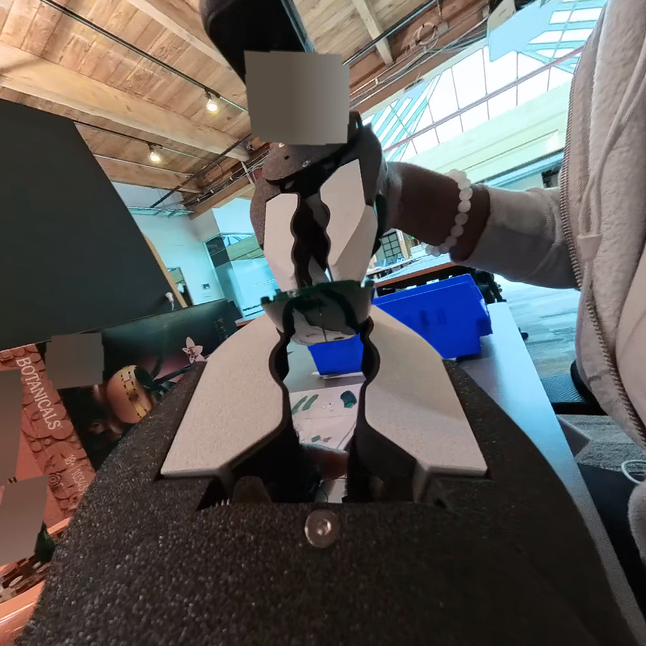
Prompt: the depth at the spot at pixel x=478, y=432? Measure in cm.
Response: 6.9 cm

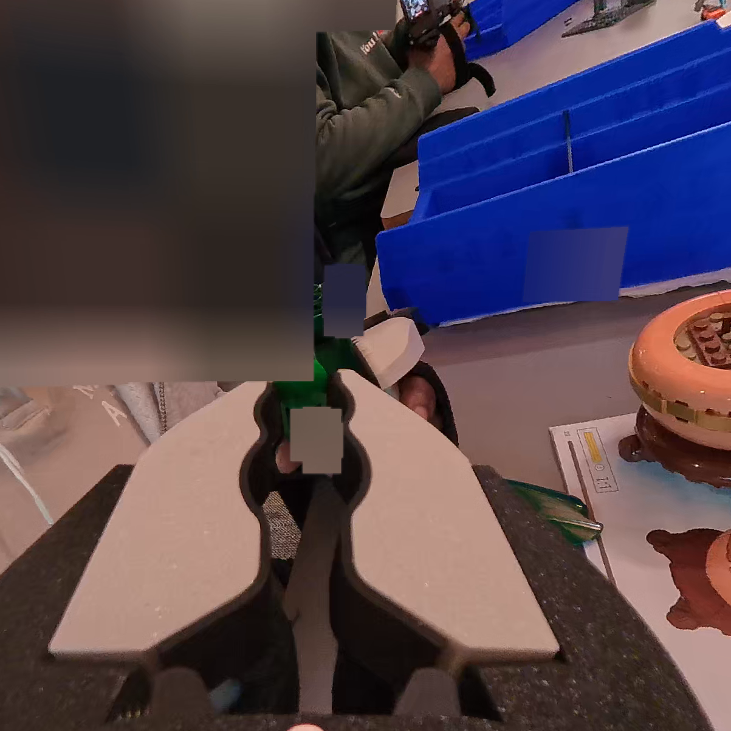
Prompt: the depth at the spot at pixel x=641, y=711? Measure in cm.
Response: 5.7 cm

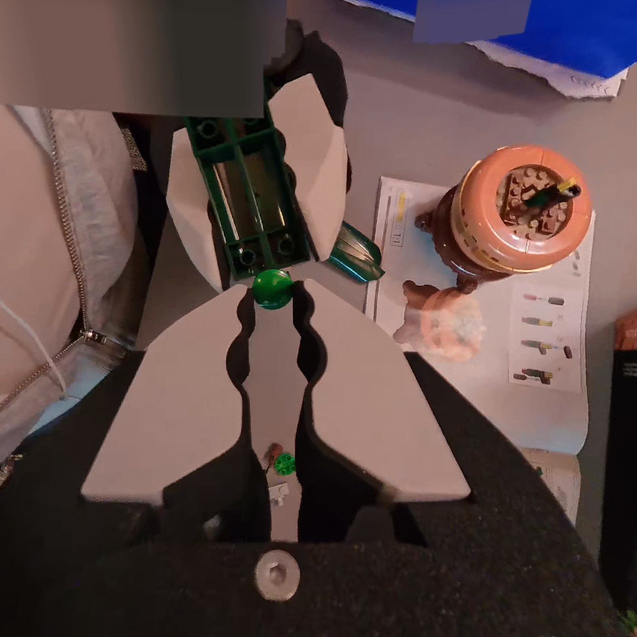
Prompt: the depth at the spot at pixel x=410, y=101? Measure in cm.
Response: 32.1 cm

